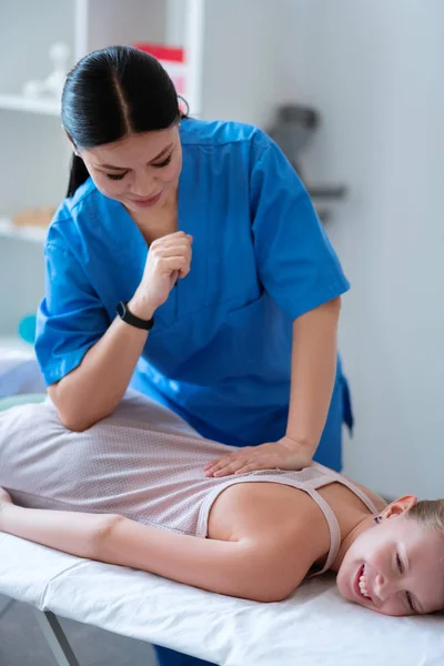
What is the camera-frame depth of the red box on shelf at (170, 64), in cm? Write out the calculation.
Opposite edges: (136, 43), (184, 95)
Physical size across the line of sight ≈ 19.9 cm
Size in pixels = √((184 − 136)² + (95 − 43)²) = 71 px
Focal length ≈ 850 px
Distance = focal length × physical size / size in pixels = 850 × 19.9 / 71 = 238.2 cm
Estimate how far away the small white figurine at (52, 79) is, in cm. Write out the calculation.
Opposite edges: (57, 42), (39, 98)
Physical size across the line of sight ≈ 18.2 cm
Size in pixels = √((57 − 39)² + (98 − 42)²) = 59 px
Distance = focal length × physical size / size in pixels = 850 × 18.2 / 59 = 262.2 cm
